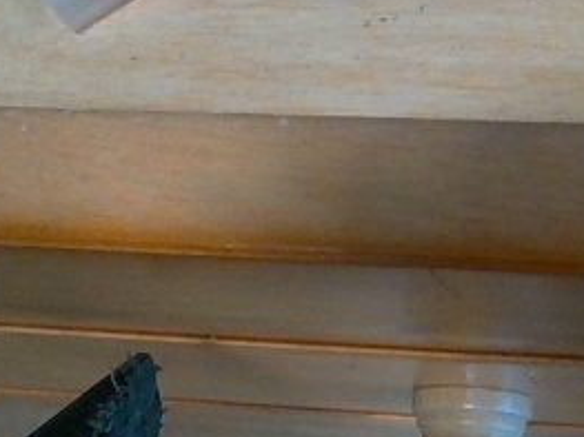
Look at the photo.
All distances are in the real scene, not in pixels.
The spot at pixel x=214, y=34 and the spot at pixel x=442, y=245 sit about 6.0 inches from each other.
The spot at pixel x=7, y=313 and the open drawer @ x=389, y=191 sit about 2.4 inches from each other.
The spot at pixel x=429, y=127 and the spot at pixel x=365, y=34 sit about 5.4 inches from each other.
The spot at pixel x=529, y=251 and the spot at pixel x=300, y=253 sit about 0.8 inches from each other.
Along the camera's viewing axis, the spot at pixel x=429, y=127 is 3.1 inches out.
